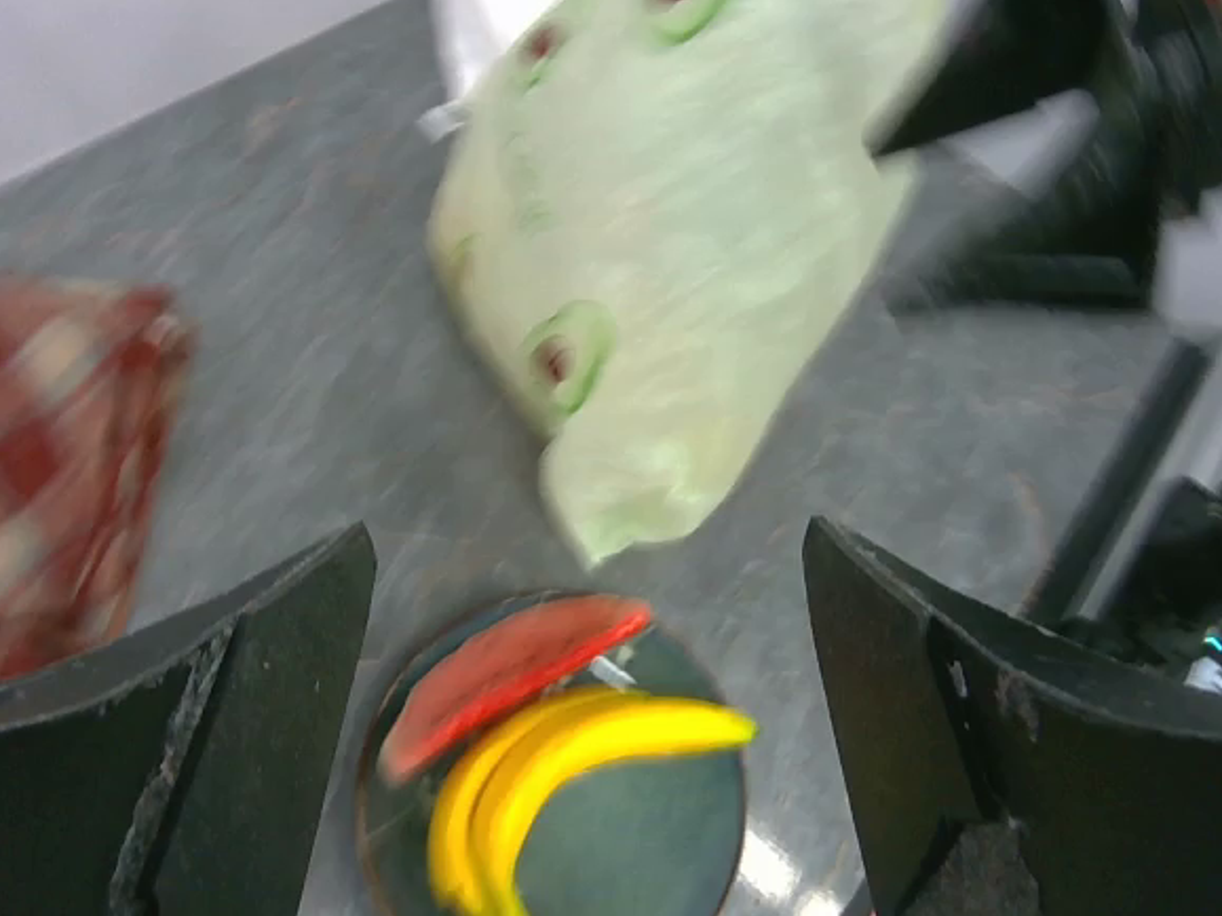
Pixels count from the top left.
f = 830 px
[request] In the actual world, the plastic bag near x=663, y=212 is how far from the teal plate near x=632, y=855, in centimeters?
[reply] Straight line: 34.1 centimeters.
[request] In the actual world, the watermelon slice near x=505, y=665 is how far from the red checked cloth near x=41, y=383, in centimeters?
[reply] Straight line: 30.5 centimeters.
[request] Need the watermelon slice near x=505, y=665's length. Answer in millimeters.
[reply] Around 146 millimeters, longest side.
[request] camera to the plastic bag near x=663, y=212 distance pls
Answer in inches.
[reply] I'd estimate 13.6 inches.
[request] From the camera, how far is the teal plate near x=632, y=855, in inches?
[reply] Roughly 17.8 inches.
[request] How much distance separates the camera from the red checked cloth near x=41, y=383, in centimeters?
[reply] It's about 45.9 centimeters away.
